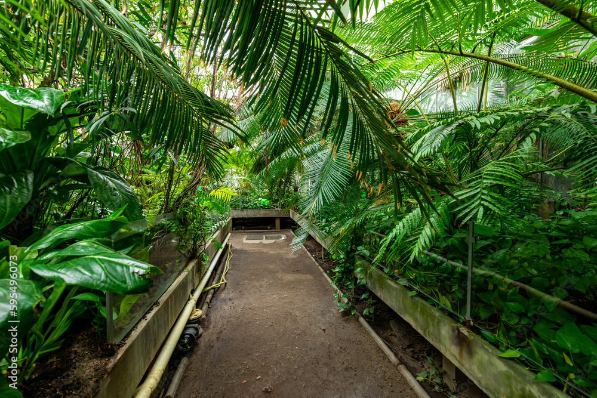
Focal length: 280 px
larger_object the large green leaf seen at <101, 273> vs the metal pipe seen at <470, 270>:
the metal pipe
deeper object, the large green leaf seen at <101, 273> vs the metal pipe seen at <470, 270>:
the metal pipe
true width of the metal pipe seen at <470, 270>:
0.03 m
